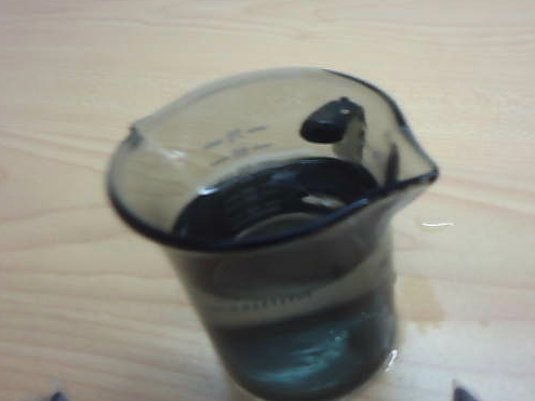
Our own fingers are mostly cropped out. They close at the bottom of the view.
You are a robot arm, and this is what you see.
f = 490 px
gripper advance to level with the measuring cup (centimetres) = 5.1
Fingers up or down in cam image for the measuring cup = up
